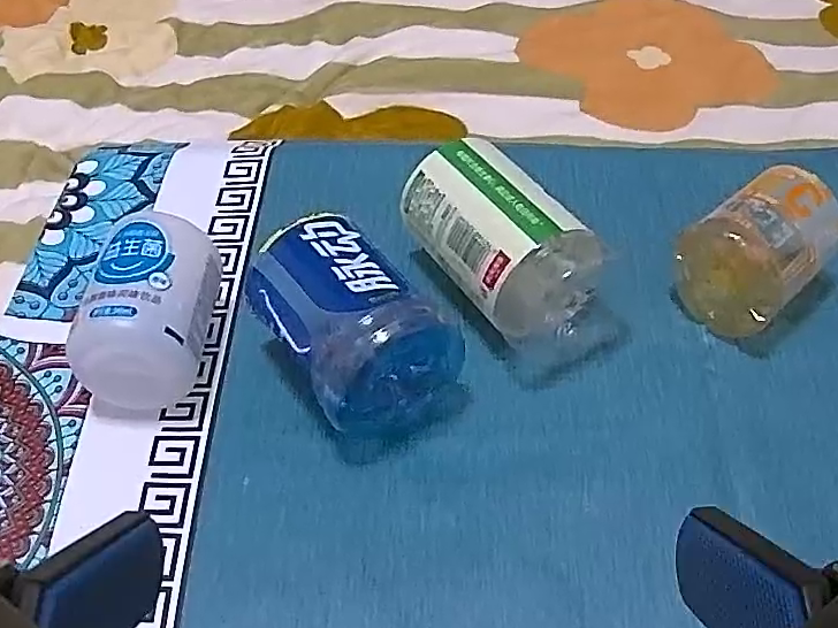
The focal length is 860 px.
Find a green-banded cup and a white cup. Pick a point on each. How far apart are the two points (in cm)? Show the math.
Green-banded cup: pixel (504, 249), depth ≈ 36.9 cm
White cup: pixel (144, 312), depth ≈ 34.8 cm
Offset in the image plane ≈ 15.4 cm
Depth offset = 36.9 - 34.8 = 2.1 cm
Total distance = √(offset in the image plane² + depth offset²) = √(15.4² + 2.1²) = 15.5 cm
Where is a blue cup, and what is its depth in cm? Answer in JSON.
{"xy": [356, 321], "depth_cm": 33.7}
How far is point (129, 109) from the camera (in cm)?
88.2
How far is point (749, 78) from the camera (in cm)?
88.6
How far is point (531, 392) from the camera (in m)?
0.386
